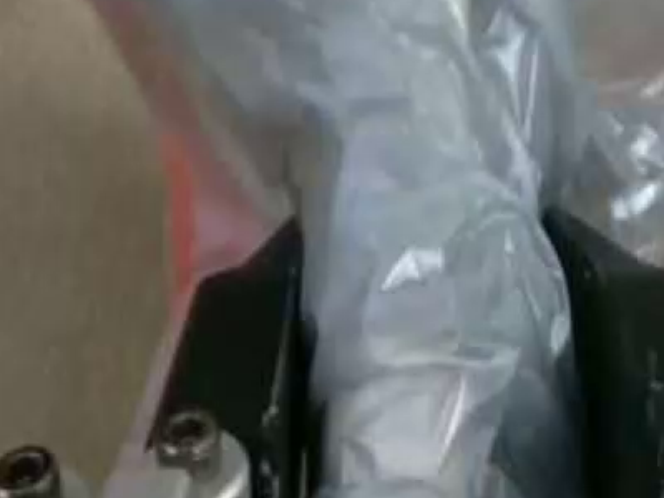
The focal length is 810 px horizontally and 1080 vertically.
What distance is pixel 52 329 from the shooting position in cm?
34.4

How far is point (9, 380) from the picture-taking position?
0.333 metres

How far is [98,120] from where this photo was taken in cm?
37.7

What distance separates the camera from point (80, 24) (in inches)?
15.24

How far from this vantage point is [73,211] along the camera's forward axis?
36.0 centimetres

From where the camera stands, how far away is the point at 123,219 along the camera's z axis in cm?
36.7

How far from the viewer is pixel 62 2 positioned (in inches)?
15.24
